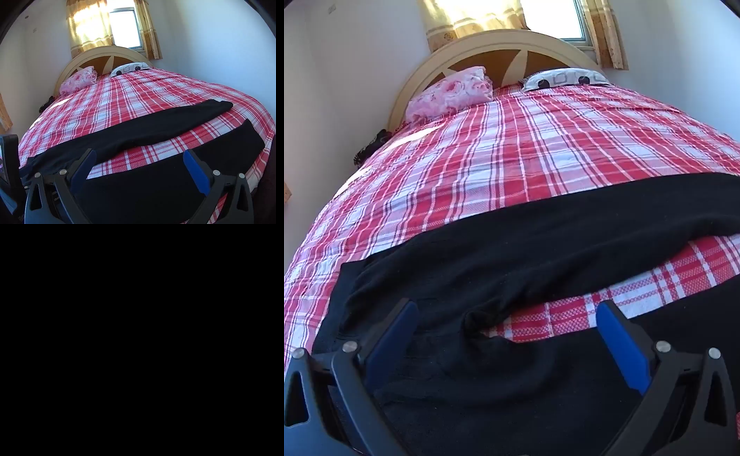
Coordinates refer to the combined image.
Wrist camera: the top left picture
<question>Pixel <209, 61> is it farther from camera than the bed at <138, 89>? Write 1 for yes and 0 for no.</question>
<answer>1</answer>
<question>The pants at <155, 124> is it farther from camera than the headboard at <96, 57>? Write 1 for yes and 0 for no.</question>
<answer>0</answer>
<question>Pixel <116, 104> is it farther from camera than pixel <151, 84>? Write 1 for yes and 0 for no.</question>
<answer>0</answer>
